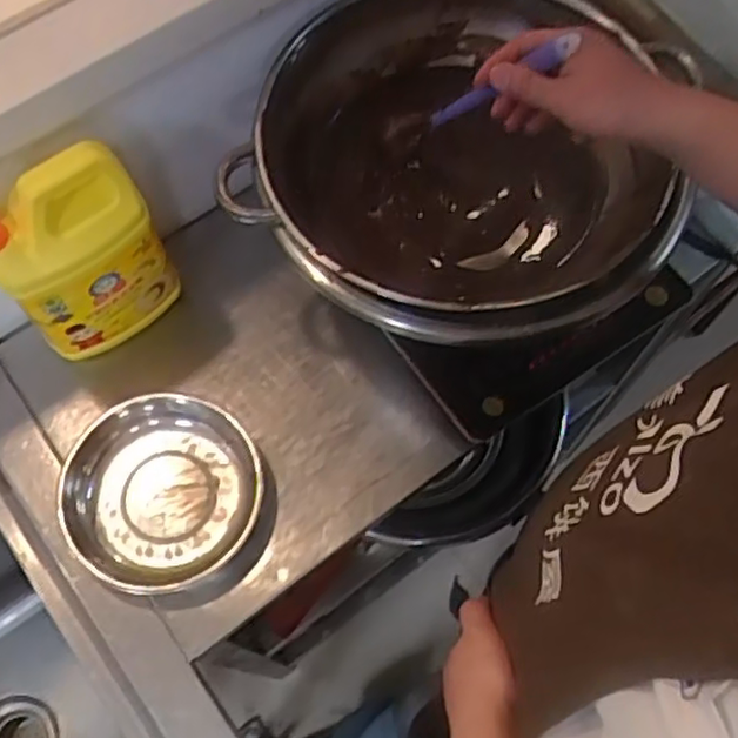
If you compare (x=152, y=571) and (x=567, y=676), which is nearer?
(x=567, y=676)

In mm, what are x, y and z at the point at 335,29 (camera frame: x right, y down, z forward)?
(-31, -317, 744)

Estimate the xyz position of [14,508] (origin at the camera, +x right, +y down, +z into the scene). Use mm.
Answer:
(-342, 134, 766)

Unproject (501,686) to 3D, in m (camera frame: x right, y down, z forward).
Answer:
(0.084, 0.203, 0.517)

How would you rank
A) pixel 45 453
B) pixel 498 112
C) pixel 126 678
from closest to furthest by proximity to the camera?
pixel 498 112 → pixel 126 678 → pixel 45 453

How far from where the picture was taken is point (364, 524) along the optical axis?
75.9 centimetres

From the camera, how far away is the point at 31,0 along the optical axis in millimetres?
638

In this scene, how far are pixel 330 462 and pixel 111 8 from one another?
1.435 feet

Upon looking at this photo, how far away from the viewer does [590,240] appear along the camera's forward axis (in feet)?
2.382

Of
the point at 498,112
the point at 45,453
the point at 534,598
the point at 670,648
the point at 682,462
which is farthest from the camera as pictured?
the point at 45,453

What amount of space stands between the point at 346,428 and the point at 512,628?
323 mm

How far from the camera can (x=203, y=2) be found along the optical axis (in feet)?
2.081

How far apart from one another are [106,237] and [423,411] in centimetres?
34.3

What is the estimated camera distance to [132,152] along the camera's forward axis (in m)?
0.745

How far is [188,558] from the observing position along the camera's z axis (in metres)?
0.722

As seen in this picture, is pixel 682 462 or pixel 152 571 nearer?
pixel 682 462

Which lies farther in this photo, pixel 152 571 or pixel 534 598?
pixel 152 571

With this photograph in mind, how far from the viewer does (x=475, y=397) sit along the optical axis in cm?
77.7

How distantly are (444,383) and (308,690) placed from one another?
85.6 centimetres

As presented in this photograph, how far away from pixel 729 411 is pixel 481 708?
253 mm

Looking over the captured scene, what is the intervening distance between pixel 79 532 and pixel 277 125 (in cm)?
40.4

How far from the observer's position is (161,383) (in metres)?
0.840

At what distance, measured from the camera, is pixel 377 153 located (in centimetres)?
77.9
